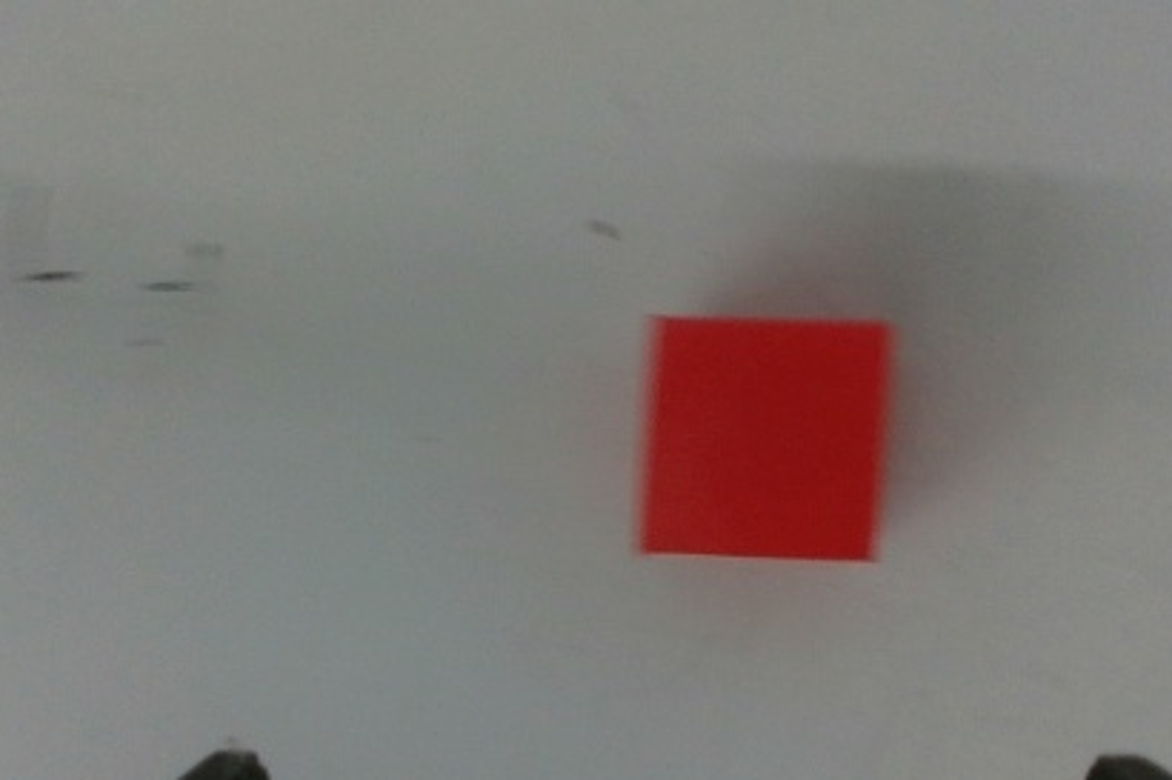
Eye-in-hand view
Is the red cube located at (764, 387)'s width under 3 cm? no
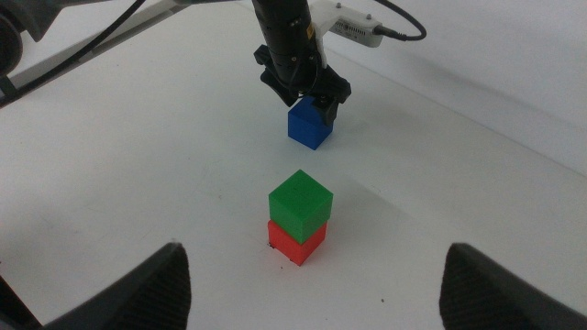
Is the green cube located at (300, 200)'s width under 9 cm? yes
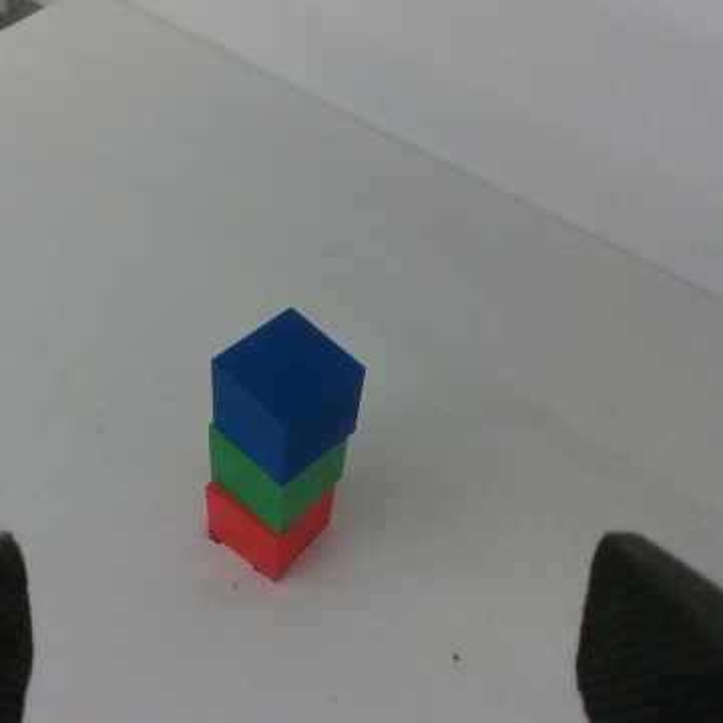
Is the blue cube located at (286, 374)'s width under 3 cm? no
